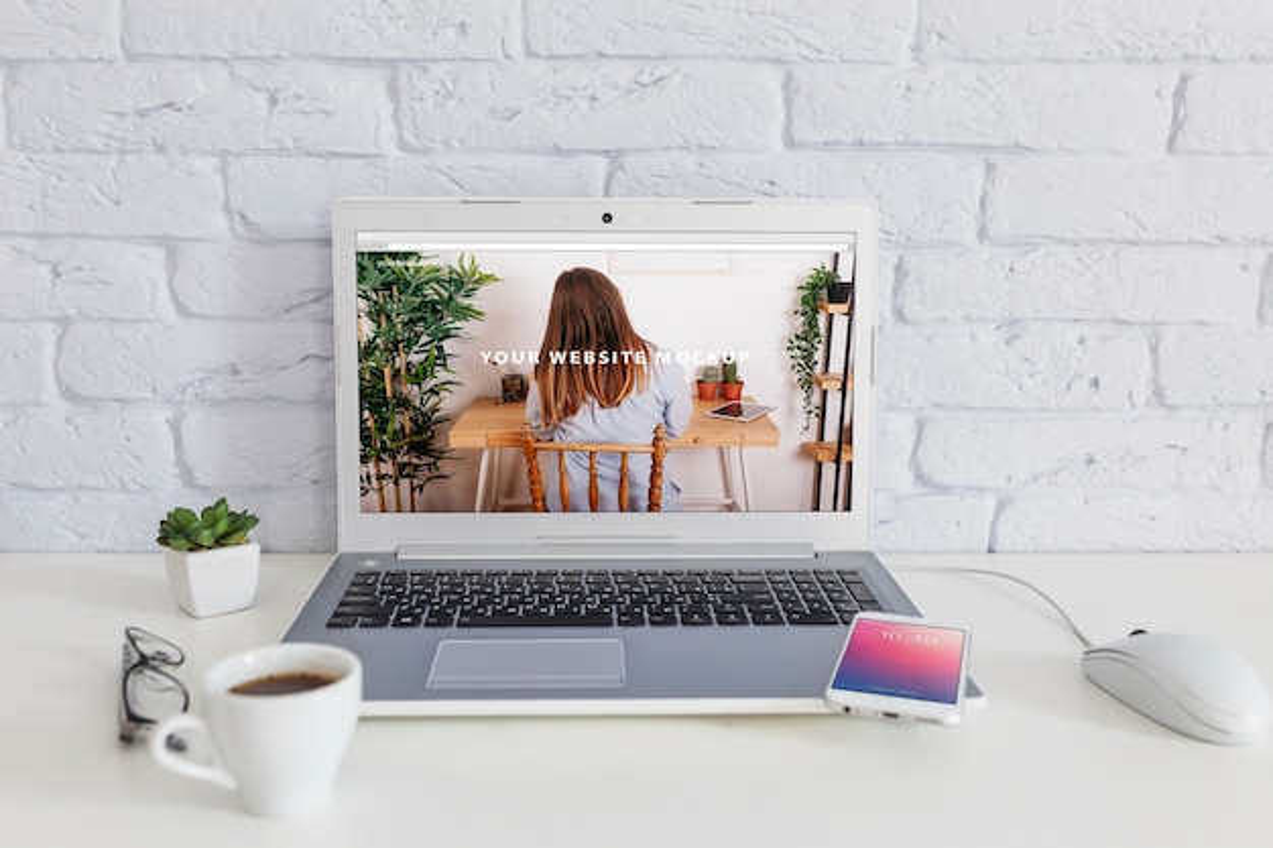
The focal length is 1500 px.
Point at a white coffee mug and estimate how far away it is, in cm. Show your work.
Location: (271, 727)
Endpoints: (169, 769), (360, 682)
Apparent size = sqrt((360 - 169)^2 + (769 - 682)^2) = 210 px
Actual size: about 10.2 cm
Distance = focal length * actual size / apparent size = 1500 * 10.2 / 210 = 72.9 cm
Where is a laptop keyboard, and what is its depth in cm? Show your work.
Location: (600, 598)
Endpoints: (336, 607), (873, 594)
Apparent size = sqrt((873 - 336)^2 + (607 - 594)^2) = 537 px
Actual size: about 34.2 cm
Distance = focal length * actual size / apparent size = 1500 * 34.2 / 537 = 95.5 cm
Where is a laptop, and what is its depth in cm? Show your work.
Location: (594, 570)
Endpoints: (338, 478), (869, 448)
Apparent size = sqrt((869 - 338)^2 + (478 - 448)^2) = 532 px
Actual size: about 37.0 cm
Distance = focal length * actual size / apparent size = 1500 * 37.0 / 532 = 104.3 cm
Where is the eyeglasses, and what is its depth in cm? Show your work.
Location: (149, 684)
Endpoints: (135, 741), (153, 635)
Apparent size = sqrt((153 - 135)^2 + (741 - 635)^2) = 108 px
Actual size: about 6.1 cm
Distance = focal length * actual size / apparent size = 1500 * 6.1 / 108 = 84.7 cm
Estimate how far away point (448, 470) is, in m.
1.05
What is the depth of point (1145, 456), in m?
1.14
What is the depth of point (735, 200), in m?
1.05
